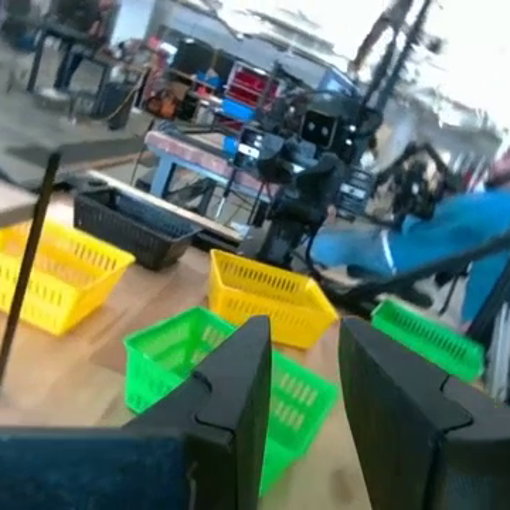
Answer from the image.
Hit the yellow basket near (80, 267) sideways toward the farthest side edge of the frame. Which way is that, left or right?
right
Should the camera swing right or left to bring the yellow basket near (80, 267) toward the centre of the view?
left
